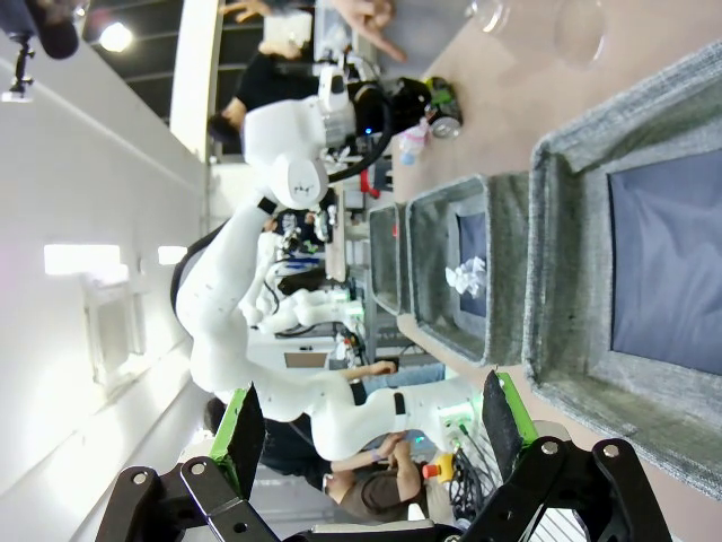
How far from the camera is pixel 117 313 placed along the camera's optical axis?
9.473 feet

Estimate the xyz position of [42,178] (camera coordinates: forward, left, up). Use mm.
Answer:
(1879, 1885, 612)

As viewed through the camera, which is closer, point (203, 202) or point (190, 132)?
point (190, 132)

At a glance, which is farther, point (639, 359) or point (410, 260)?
point (410, 260)

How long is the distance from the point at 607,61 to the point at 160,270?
4.27 m

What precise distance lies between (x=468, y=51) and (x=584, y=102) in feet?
1.03

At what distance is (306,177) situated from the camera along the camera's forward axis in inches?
24.62

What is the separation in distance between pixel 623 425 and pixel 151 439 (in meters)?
3.70

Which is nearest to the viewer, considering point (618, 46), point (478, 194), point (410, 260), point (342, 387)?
point (618, 46)

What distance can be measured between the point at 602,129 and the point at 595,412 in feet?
0.67

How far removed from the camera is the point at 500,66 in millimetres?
492

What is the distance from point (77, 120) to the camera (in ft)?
7.23

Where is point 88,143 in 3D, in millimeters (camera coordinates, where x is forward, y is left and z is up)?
(2414, 1957, 997)

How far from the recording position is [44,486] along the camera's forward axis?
1.52 m

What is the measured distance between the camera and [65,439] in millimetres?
1862

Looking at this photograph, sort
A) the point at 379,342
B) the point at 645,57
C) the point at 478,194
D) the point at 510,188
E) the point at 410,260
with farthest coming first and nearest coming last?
the point at 379,342, the point at 410,260, the point at 478,194, the point at 510,188, the point at 645,57

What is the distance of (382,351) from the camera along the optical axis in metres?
2.28

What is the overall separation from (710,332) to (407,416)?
0.80m

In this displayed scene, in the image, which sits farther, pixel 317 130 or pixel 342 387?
pixel 342 387

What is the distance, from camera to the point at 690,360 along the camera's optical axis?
226 millimetres

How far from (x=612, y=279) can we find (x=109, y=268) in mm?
3285

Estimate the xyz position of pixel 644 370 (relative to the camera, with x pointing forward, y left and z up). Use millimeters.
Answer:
(272, -230, -72)

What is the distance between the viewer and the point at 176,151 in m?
4.43
